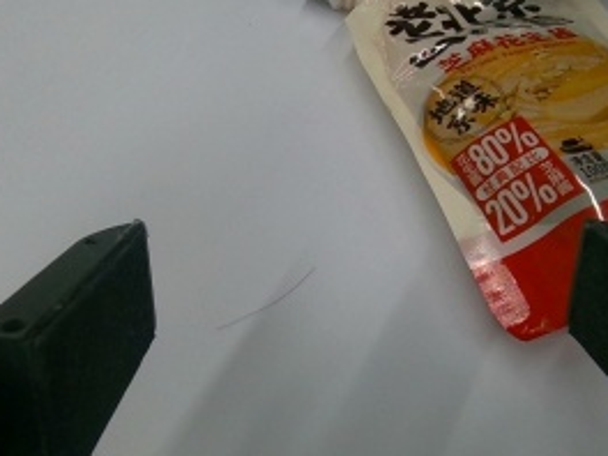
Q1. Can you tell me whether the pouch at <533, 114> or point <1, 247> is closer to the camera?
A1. The pouch at <533, 114> sits closer.

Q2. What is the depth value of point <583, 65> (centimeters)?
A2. 13.8 centimeters.

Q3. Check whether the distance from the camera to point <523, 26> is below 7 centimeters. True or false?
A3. false

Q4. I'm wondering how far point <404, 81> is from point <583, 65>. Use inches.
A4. They're about 2.0 inches apart.

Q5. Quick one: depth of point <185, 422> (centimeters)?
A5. It's about 12.1 centimeters away.

